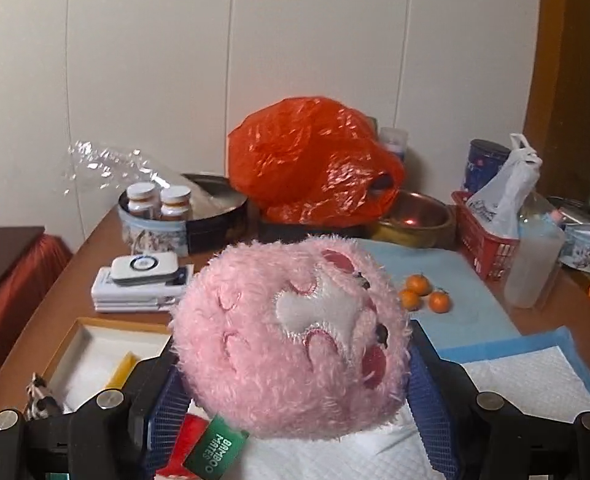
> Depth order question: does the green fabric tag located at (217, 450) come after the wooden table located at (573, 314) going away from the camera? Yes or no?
No.
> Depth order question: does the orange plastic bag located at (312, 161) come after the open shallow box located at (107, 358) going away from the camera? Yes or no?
Yes.
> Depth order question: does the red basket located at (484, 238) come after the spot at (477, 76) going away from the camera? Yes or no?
No.
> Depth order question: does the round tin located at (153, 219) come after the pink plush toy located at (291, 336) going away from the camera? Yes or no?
Yes.
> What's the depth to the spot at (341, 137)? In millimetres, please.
624 millimetres, roughly.
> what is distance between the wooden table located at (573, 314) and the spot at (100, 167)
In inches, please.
Around 39.0 inches.
